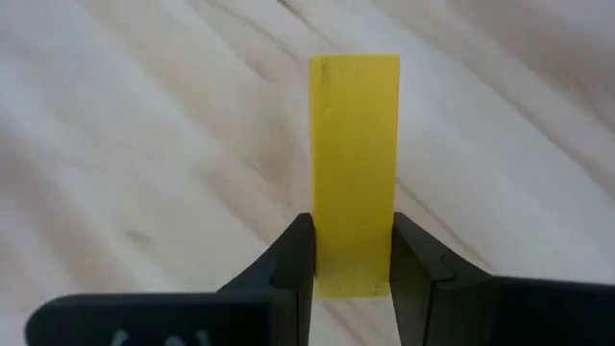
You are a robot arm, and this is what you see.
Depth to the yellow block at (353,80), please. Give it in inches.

3.4 in.

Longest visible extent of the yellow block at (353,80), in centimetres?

7.0 cm.

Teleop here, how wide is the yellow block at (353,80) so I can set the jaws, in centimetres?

2.3 cm.

